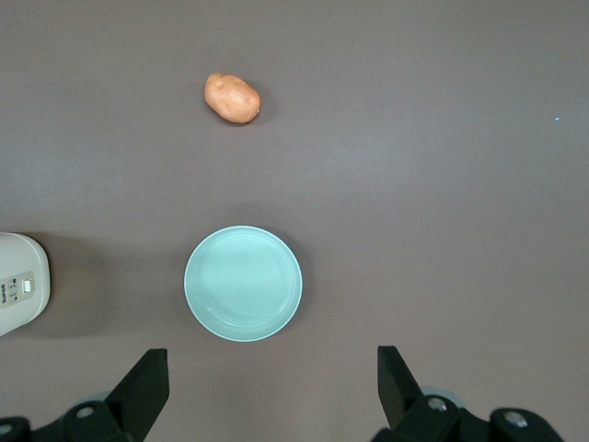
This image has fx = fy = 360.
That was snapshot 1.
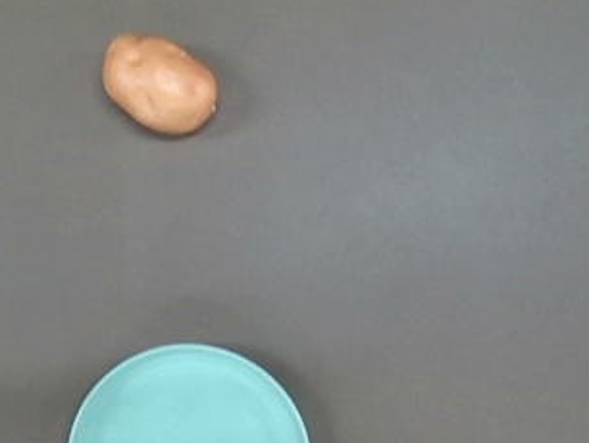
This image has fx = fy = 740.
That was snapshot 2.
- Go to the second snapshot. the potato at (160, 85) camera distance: 55.9 centimeters
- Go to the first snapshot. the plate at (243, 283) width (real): 19.9 centimeters
